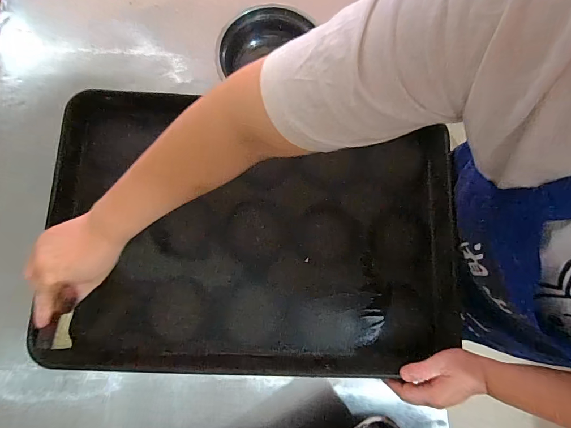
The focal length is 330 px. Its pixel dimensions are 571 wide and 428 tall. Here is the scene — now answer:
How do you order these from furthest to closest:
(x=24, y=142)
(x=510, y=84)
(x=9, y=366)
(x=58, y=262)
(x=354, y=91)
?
1. (x=24, y=142)
2. (x=9, y=366)
3. (x=58, y=262)
4. (x=354, y=91)
5. (x=510, y=84)

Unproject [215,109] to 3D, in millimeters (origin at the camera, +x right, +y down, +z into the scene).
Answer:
(-62, -93, 288)

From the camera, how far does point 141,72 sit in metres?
0.657

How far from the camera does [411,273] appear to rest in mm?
537

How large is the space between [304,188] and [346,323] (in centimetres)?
22.0

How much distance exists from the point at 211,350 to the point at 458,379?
1.100 feet

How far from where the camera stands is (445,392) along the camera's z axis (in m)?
0.458

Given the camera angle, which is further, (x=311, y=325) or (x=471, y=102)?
(x=311, y=325)

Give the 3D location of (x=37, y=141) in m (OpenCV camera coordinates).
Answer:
(-0.501, -0.147, 0.639)

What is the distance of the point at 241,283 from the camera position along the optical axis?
0.523 meters

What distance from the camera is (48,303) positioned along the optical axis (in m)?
0.369

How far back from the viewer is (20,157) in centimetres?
62.9

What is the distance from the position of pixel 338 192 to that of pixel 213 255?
223mm

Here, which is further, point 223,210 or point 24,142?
point 24,142

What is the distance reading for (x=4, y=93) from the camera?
577 mm

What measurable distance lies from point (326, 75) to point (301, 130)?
4.6 cm

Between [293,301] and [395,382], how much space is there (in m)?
0.179

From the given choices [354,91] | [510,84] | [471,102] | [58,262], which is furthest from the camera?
[58,262]

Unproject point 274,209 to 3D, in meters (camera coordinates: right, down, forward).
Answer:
(-0.018, -0.007, 0.528)

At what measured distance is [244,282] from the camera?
52.3 cm

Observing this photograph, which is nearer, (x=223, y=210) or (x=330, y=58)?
(x=330, y=58)

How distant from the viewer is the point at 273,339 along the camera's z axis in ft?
1.672

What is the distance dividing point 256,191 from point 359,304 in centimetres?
24.0
